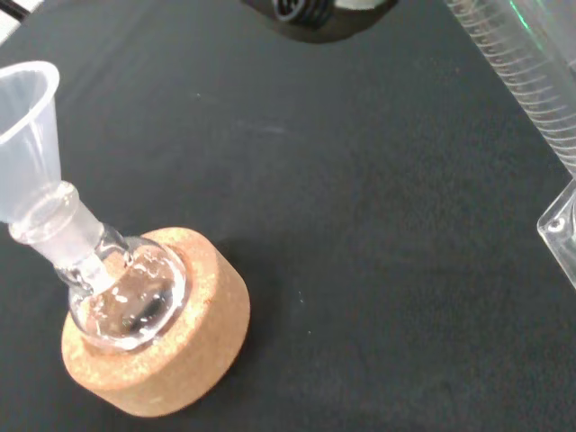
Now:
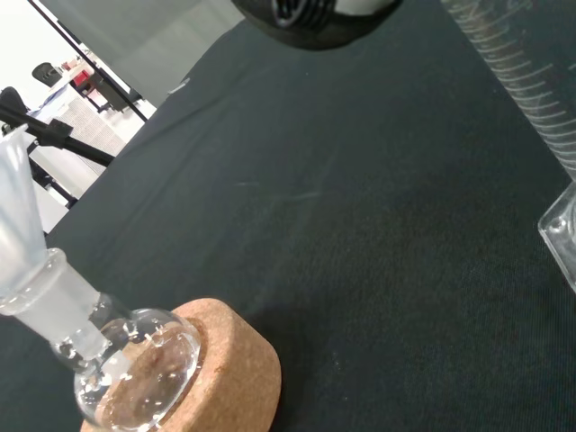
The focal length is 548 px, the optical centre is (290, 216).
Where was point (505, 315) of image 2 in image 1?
[449, 286]
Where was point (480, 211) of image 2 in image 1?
[436, 188]
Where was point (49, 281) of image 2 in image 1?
[65, 216]
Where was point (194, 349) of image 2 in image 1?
[178, 277]
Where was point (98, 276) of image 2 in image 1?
hidden
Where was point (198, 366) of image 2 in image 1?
[185, 295]
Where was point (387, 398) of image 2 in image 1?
[347, 338]
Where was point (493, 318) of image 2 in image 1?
[439, 287]
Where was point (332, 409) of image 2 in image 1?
[298, 340]
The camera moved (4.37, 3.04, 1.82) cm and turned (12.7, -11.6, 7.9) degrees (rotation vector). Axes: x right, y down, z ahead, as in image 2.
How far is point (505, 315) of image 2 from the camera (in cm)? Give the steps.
Same point in image 1: (449, 286)
Lens distortion: small
With the camera's turn undone = (449, 286) rotated by (-12.7, 11.6, -7.9) degrees = (610, 393)
Disparity in x = 610 - 505 = 105 px
Pixels from centre = 610 - 290 = 320 px
Depth = (focal length * move right - pixels from centre * move ahead) / disparity = (548 * 4.37 - 320 * 1.82) / 105 = (2394.76 - 582.4) / 105 = 1812.36 / 105 = 17.3 cm
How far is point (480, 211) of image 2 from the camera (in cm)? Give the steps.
Same point in image 1: (436, 188)
Lens distortion: small
With the camera's turn undone = (436, 188) rotated by (-12.7, 11.6, -7.9) degrees = (568, 283)
Disparity in x = 568 - 480 = 88 px
Pixels from centre = 568 - 290 = 278 px
Depth = (focal length * move right - pixels from centre * move ahead) / disparity = (548 * 4.37 - 278 * 1.82) / 88 = (2394.76 - 505.96) / 88 = 1888.8 / 88 = 21.5 cm
